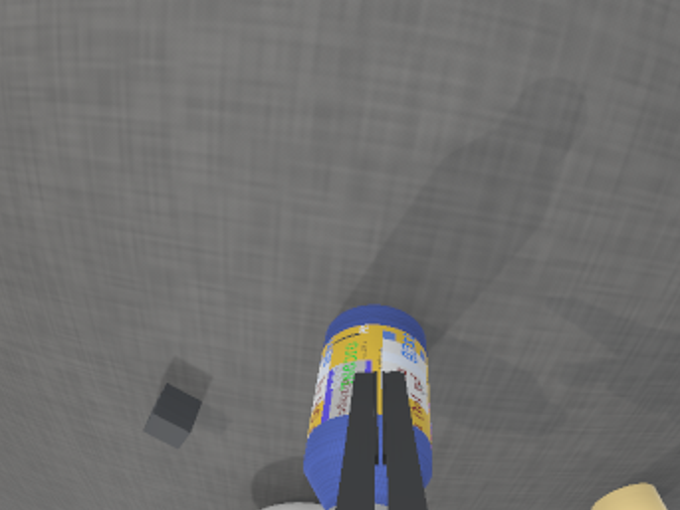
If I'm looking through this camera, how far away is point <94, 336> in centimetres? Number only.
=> 27.7
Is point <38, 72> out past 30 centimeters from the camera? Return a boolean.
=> false
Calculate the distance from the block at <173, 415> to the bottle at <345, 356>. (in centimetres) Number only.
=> 13.4
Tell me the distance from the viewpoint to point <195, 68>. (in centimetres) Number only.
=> 18.4
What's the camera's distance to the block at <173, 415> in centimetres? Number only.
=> 27.6
